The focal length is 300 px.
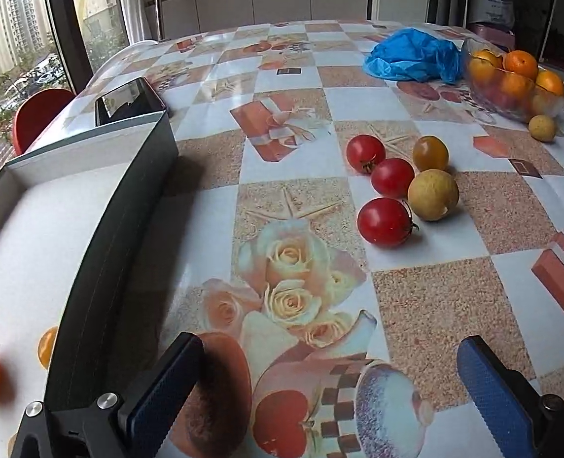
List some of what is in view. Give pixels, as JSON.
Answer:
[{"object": "window", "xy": [5, 60]}]

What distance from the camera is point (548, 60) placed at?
4.442 feet

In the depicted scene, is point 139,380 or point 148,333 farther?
point 148,333

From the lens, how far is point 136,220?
0.493 ft

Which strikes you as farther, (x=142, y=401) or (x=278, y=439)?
(x=278, y=439)

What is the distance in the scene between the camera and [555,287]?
0.108 meters

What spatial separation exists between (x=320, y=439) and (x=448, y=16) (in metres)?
1.716

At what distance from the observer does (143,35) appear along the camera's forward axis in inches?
48.88

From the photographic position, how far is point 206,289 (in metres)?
0.135

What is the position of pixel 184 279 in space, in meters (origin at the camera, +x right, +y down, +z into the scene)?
(-0.047, 0.023, 0.139)

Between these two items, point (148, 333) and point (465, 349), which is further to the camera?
point (148, 333)

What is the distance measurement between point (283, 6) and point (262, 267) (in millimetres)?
1579

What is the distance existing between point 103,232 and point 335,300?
0.107m

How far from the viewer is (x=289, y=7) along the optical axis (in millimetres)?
1241

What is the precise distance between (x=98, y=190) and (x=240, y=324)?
0.157 m

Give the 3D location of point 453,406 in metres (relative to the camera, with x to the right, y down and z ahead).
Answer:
(0.062, 0.067, 0.086)

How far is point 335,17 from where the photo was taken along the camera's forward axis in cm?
127.6

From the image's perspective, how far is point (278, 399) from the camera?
0.100 meters
